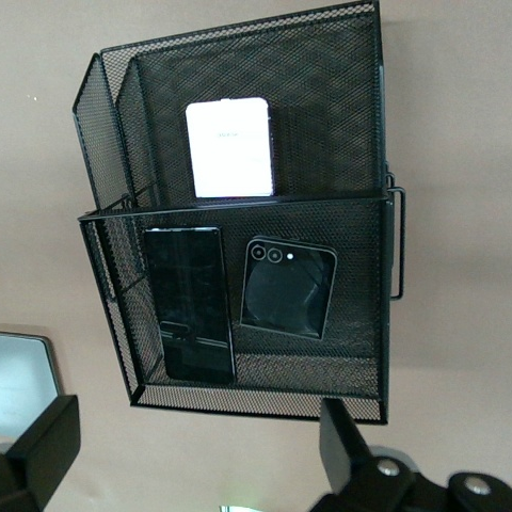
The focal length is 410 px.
**0.44 meters forward along the gripper axis — would that still leave it short of the long slim black phone at (190, 302)?**
No

**my fingertips and the small squarish black folded phone at (286, 286), less than 0.4 meters apart?**
Yes

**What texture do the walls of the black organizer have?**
The walls have a fine wire mesh texture.

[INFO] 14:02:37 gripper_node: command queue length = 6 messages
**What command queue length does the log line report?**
6 messages

**How far must you still advance to be level with the pale lilac-white phone at (229, 147) in metres? A rough figure will do.**
Something like 0.21 meters.

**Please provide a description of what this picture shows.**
The picture shows a black wire organizer holding several phones on a plain beige surface, with parts of a black gripper visible at the lower edge.

